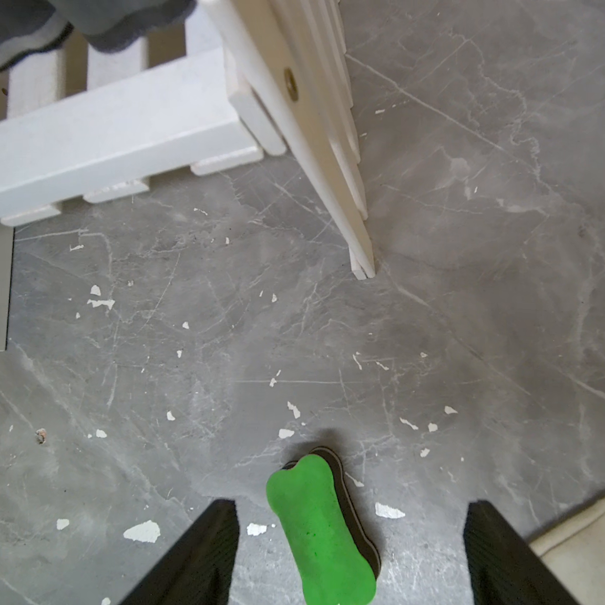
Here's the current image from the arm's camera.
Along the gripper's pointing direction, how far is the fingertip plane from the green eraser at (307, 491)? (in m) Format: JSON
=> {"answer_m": 0.066}
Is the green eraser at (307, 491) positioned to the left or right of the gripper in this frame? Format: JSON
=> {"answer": "left"}
